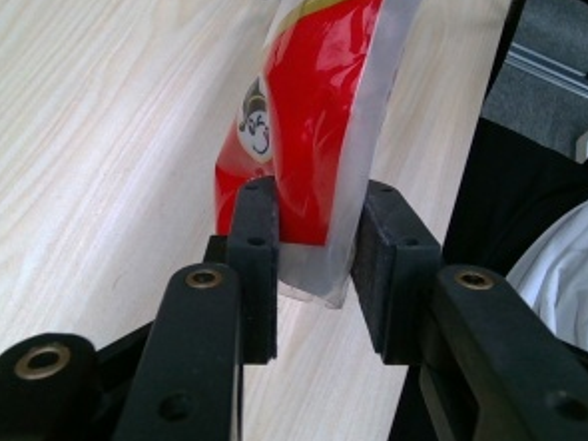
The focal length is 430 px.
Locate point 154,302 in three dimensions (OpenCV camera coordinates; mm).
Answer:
(-82, 48, 254)

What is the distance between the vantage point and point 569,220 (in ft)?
1.23

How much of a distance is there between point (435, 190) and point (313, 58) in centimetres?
24.5

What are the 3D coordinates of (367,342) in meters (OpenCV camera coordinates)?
(0.045, 0.074, 0.265)

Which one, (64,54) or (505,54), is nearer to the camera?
(64,54)

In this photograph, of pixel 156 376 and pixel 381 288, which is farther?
pixel 381 288

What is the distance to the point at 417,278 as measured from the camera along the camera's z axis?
0.08 metres

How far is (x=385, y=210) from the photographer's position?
0.09 meters

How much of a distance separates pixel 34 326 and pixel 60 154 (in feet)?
0.36

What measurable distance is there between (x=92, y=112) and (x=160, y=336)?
0.908ft

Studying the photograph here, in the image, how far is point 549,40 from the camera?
1.27m

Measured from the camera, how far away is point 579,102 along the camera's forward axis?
1209 millimetres

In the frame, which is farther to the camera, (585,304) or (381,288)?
(585,304)

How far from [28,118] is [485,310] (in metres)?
0.31

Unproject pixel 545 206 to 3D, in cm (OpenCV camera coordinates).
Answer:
(22.9, -1.3, 39.5)

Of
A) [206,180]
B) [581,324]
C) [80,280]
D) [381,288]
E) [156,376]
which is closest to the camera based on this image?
[156,376]

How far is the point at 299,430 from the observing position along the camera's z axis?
0.793 ft

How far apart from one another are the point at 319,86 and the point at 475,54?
0.34m

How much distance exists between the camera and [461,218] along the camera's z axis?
0.39m

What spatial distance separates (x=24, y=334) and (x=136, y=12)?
0.801ft

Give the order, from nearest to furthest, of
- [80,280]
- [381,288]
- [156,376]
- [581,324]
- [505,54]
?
[156,376] < [381,288] < [80,280] < [581,324] < [505,54]

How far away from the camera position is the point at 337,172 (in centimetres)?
9.1

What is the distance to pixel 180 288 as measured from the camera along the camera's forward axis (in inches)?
2.83
